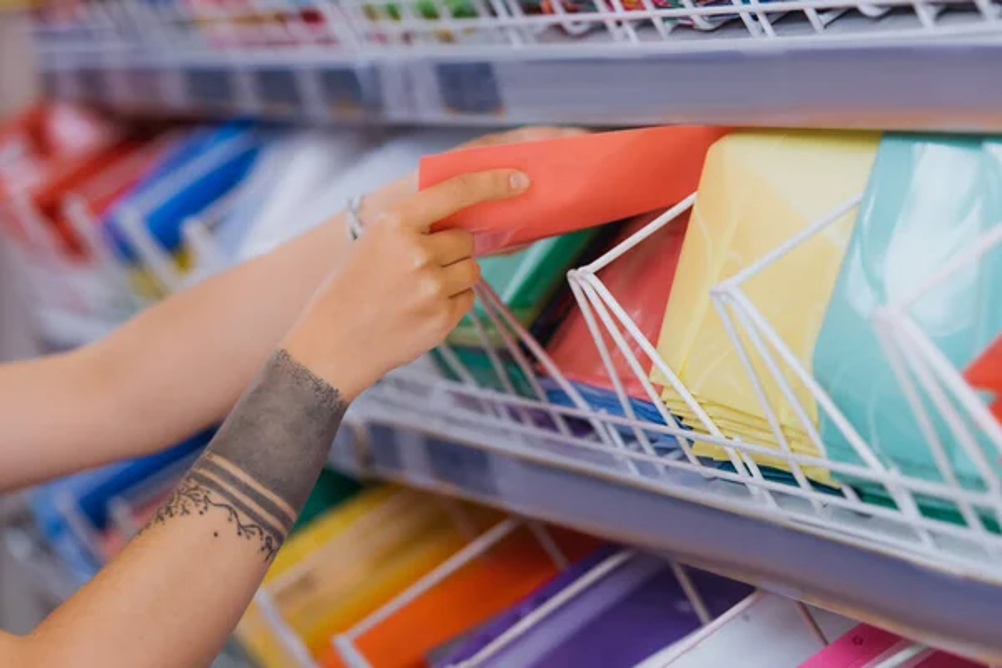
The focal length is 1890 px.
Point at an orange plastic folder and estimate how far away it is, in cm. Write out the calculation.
Pixel: (576, 181)
Edges: (423, 187), (723, 131)
Span in pixels = √((723 - 423)² + (187 - 131)²) = 305 px
Physical span ≈ 17.0 cm
Depth = focal length · physical span / span in pixels = 1890 · 17.0 / 305 = 105.3 cm
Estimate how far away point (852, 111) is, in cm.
94.0
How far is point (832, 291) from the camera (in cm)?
97.7
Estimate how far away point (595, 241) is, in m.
1.194
